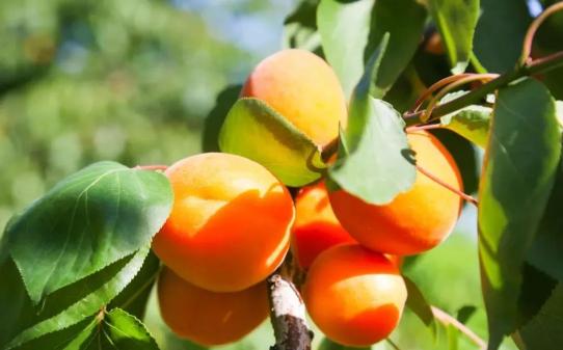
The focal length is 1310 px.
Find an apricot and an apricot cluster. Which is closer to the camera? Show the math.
Apricot: at (224, 222), depth ≈ 44.8 cm
Apricot cluster: at (315, 226), depth ≈ 49.9 cm
Depths: 44.8 < 49.9
Closer to the camera: apricot
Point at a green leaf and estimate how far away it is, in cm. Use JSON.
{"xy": [374, 146], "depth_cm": 40.2}
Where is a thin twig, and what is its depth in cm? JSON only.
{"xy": [452, 88], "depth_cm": 45.4}
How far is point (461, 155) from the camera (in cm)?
60.2
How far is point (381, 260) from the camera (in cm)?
47.4
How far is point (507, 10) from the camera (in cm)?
55.0
